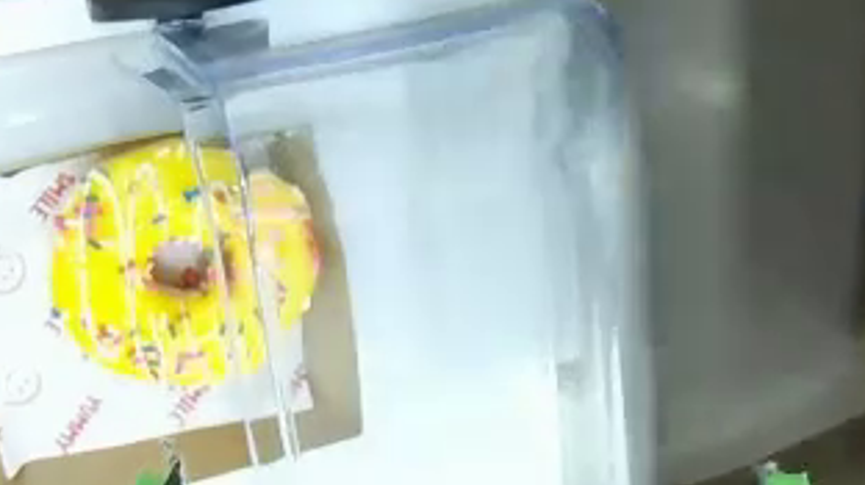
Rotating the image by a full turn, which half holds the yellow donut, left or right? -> Left.
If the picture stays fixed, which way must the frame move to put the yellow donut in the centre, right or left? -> Left.
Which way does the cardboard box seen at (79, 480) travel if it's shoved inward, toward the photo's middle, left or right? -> Right.
